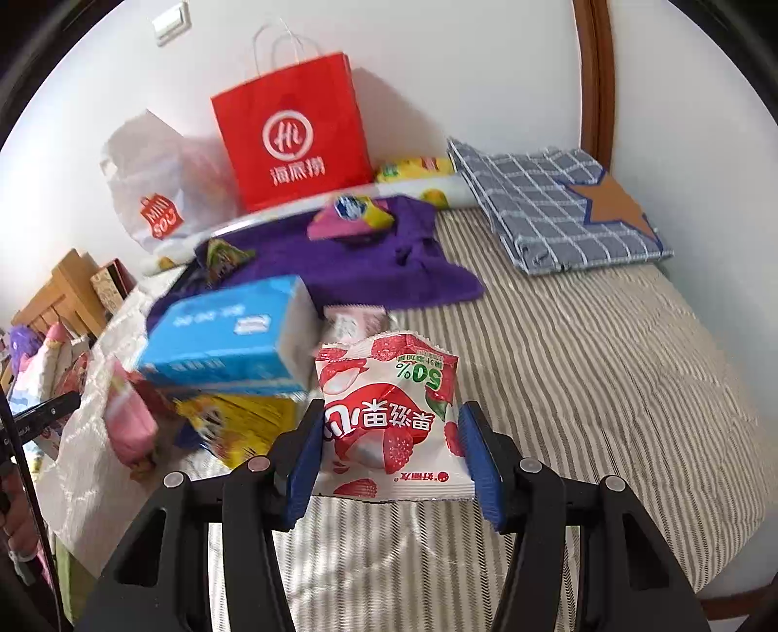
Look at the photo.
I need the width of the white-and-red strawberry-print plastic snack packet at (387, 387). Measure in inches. 1.9 inches, roughly.
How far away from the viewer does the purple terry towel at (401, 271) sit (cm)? It's about 25.4 centimetres away.
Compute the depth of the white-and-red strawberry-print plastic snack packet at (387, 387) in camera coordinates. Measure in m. 0.110 metres from the camera.
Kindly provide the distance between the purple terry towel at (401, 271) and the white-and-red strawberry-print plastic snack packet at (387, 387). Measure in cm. The distance is about 16.1 centimetres.
